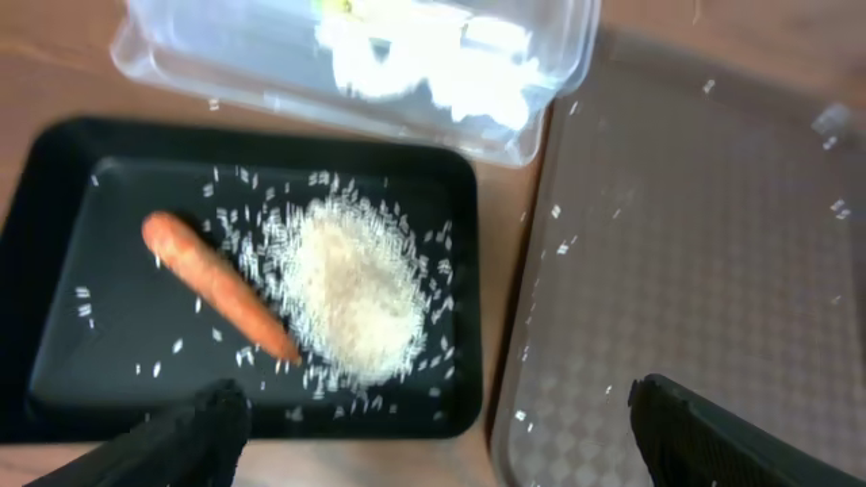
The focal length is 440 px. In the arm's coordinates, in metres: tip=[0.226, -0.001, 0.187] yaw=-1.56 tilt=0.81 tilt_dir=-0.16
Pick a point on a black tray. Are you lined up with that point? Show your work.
Black tray: at (112, 169)
Going straight down, the gripper lands at: (379, 399)
Offset right in the image ≈ -0.188 m
Offset up in the image ≈ 0.147 m
Image right, in the arm's axes = (cos(yaw), sin(yaw)) = (cos(-1.56), sin(-1.56)) = (0.011, -1.000)
Image up, in the arm's axes = (-sin(yaw), cos(yaw)) = (1.000, 0.011)
Move = offset right × image right + offset up × image up = -0.188 × (0.011, -1.000) + 0.147 × (1.000, 0.011) = (0.145, 0.190) m
Target = tip + move = (0.226, -0.001) + (0.145, 0.190) = (0.371, 0.189) m
Distance to move = √(0.145² + 0.190²) = 0.239 m
Lined up (within 0.02 m)? 0.239 ≥ 0.02, so no
